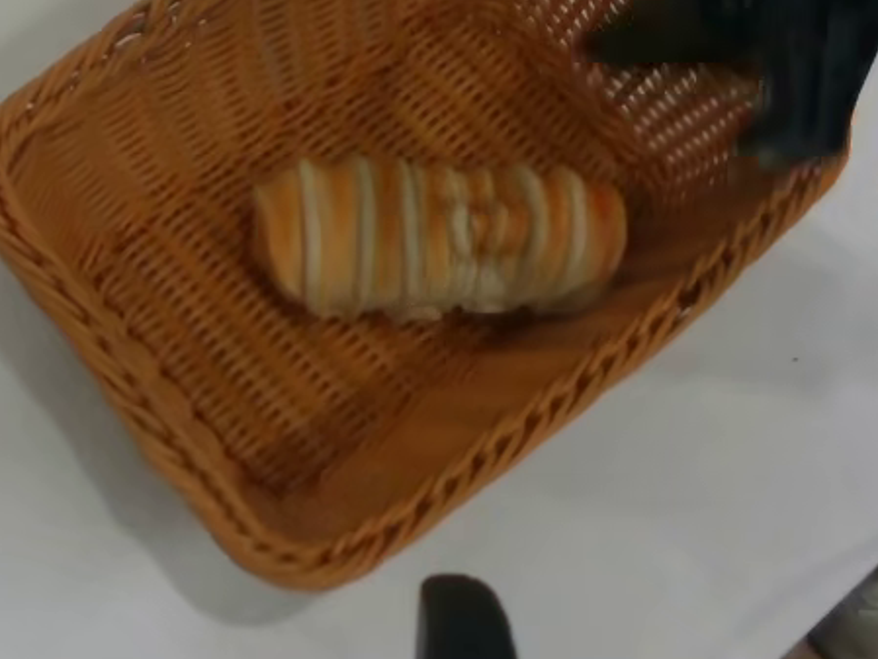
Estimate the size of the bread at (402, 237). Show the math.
True size ≈ 14.5 cm
Opposite edges: (256, 234), (625, 243)
Apparent size = sqrt((625 - 256)^2 + (243 - 234)^2) = 369 px
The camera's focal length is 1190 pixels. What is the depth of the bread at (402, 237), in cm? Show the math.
Distance = focal length * true size / apparent size = 1190 * 14.5 / 369 = 46.8 cm
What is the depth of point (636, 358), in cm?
41.7
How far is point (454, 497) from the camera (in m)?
0.386
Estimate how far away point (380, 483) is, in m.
0.425
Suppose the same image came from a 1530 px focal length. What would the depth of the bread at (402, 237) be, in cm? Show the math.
Distance = focal length * true size / apparent size = 1530 * 14.5 / 369 = 60.1 cm
